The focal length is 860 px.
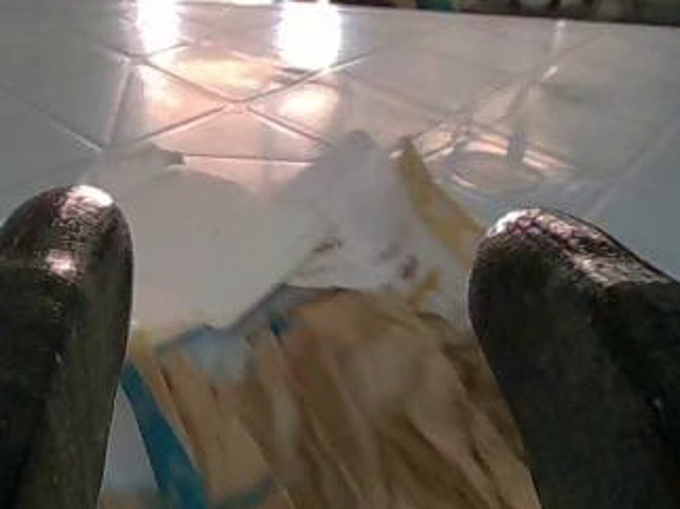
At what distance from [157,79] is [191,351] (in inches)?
13.89

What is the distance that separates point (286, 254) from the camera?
1.123 feet

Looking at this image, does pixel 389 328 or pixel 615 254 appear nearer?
pixel 615 254

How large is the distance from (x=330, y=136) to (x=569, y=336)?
44.3cm

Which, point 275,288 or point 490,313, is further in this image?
point 275,288

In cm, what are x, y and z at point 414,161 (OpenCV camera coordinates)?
(2.9, -3.7, 34.5)

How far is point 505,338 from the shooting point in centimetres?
10.0

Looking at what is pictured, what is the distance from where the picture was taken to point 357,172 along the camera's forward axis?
36.6 cm

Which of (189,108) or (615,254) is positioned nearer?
(615,254)

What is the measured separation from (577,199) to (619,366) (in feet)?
1.367

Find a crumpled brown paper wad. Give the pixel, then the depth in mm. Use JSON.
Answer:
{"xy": [393, 455], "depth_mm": 239}

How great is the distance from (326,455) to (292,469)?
0.034 ft

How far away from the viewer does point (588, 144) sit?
558 millimetres

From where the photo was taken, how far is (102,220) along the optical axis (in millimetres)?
92

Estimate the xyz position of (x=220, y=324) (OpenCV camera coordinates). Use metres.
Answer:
(-0.041, 0.023, 0.294)

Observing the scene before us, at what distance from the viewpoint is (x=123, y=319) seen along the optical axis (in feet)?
0.334

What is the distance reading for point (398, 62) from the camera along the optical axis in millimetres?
685

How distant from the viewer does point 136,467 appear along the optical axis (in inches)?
9.11
